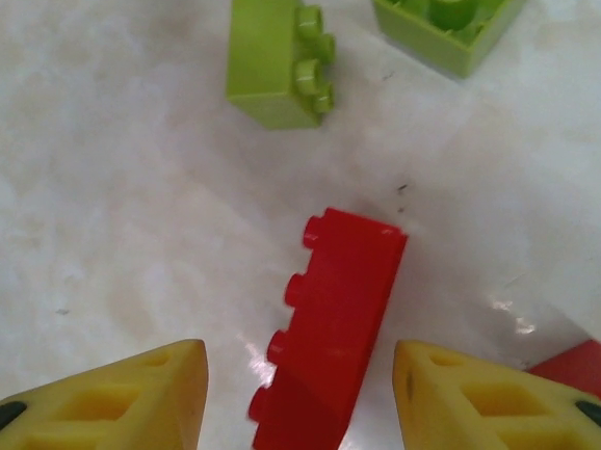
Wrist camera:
hand lined up w/ the yellow-green lego seen at column 280, row 49 to within 3 centimeters? No.
How much more must the gripper move forward for its fingers to be level with the yellow-green lego seen at column 280, row 49? 4.7 centimeters.
How far am I from the red lego seen at column 301, row 413, measured at the fingertips? 1.6 centimeters.
